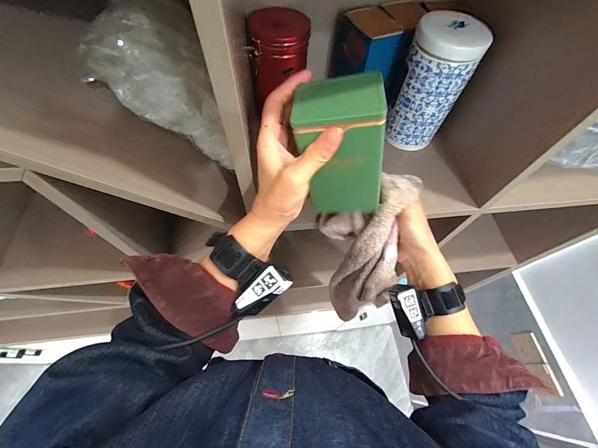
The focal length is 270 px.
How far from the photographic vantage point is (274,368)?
0.280 metres

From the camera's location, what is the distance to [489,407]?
296 mm

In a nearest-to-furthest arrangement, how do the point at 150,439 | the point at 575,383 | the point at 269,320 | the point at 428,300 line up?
the point at 150,439, the point at 428,300, the point at 575,383, the point at 269,320

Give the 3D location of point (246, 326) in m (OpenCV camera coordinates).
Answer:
(-0.338, 0.662, 1.715)

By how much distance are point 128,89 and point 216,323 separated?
0.283 metres

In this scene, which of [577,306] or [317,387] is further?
[577,306]

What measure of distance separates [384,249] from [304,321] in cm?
153.1

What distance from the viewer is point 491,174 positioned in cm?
41.7

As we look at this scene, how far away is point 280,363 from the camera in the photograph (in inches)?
11.40

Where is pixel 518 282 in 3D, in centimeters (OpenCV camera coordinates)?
(73.2, 19.5, 89.1)

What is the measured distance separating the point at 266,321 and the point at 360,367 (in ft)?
2.427

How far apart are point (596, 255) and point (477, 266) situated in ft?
0.908

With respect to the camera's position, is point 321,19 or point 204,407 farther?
point 321,19

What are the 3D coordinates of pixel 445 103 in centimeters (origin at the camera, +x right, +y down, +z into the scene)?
(23.2, -19.1, 42.3)

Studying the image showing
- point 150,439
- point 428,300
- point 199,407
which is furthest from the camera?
point 428,300

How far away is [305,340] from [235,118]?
1880 millimetres

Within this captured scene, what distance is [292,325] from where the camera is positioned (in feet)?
5.822

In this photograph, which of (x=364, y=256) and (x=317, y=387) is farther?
(x=364, y=256)

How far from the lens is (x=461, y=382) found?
0.313 metres

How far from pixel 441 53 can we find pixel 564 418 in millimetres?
1038

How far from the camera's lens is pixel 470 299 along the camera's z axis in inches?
44.06

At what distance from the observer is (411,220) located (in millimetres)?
341

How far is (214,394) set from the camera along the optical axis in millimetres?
255
